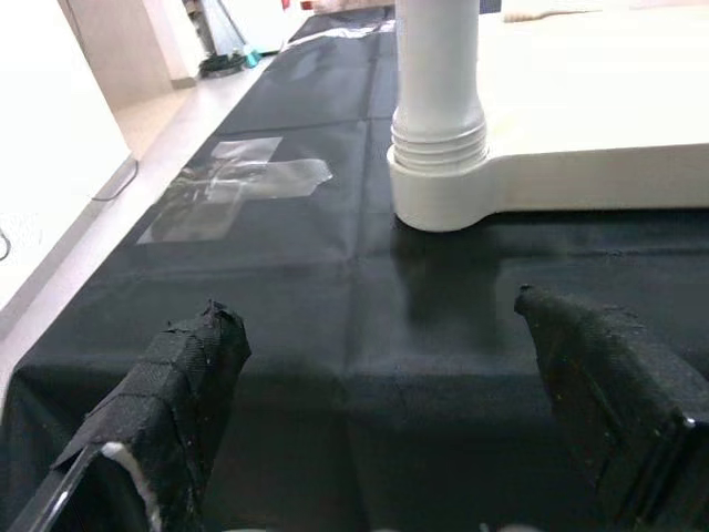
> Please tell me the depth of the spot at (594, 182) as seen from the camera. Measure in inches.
9.5 inches
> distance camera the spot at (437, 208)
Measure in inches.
10.1 inches
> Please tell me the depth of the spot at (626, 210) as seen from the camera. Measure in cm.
25.5 centimeters
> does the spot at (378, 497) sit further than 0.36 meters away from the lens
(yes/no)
no
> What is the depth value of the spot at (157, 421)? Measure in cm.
6.3 centimeters
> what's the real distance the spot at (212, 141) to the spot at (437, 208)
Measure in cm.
27.7 centimeters
